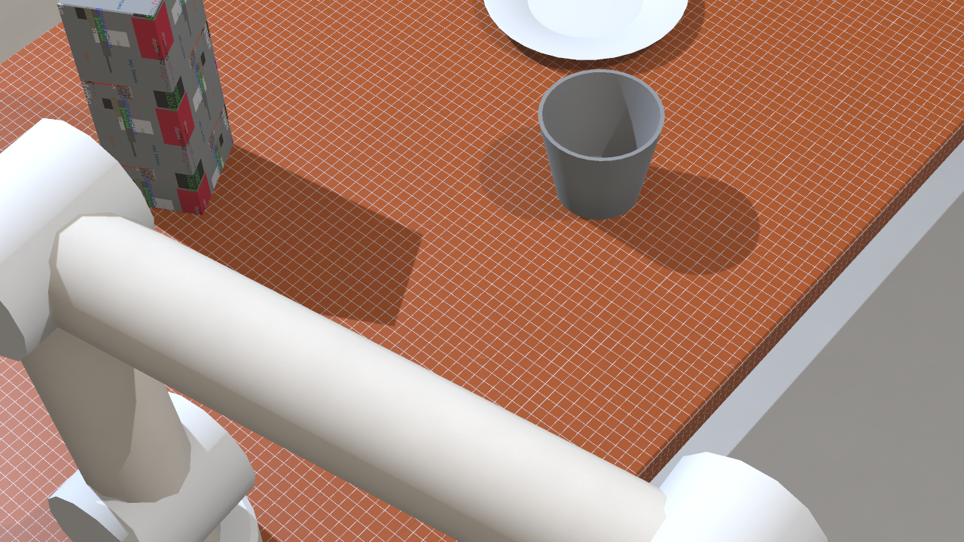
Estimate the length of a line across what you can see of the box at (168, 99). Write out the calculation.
True size ~ 9.8 cm
Endpoints: (92, 116), (220, 88)
Apparent size = sqrt((220 - 92)**2 + (116 - 88)**2) = 131 px
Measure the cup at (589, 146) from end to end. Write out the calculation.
True size ~ 10.6 cm
Endpoints: (568, 209), (616, 71)
Apparent size = sqrt((616 - 568)**2 + (209 - 71)**2) = 146 px
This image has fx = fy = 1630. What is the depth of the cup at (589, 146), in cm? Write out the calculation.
Depth = focal length * true size / apparent size = 1630 * 10.6 / 146 = 118.3 cm
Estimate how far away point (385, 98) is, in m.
1.27
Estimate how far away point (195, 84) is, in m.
1.14
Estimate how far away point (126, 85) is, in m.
1.10
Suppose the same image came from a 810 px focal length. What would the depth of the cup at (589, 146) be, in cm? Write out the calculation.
Depth = focal length * true size / apparent size = 810 * 10.6 / 146 = 58.8 cm
